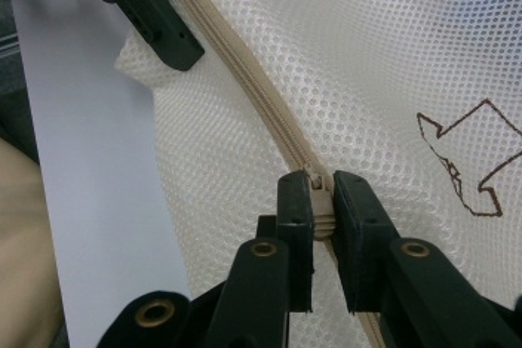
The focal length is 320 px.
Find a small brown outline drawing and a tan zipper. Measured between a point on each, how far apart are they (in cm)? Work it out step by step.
Small brown outline drawing: pixel (482, 188), depth ≈ 16.4 cm
Tan zipper: pixel (233, 52), depth ≈ 10.8 cm
Offset in the image plane ≈ 12.7 cm
Depth offset = 16.4 − 10.8 = 5.6 cm
Distance = √(offset in the image plane² + depth offset²) = √(12.7² + 5.6²) = 13.9 cm
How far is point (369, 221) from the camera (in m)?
0.073
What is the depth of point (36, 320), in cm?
21.0
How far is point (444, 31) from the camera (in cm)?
18.9
